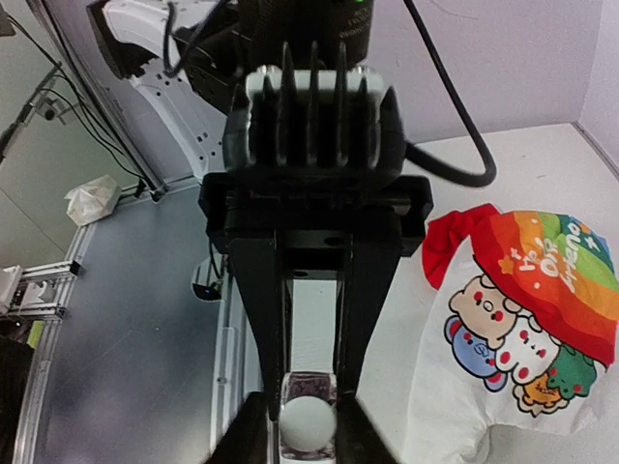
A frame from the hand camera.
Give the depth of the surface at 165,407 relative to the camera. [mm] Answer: 427 mm
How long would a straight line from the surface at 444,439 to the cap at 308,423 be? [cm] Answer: 32 cm
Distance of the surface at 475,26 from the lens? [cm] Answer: 47 cm
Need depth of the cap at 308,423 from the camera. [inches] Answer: 3 in
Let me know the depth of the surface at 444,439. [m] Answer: 0.30 m
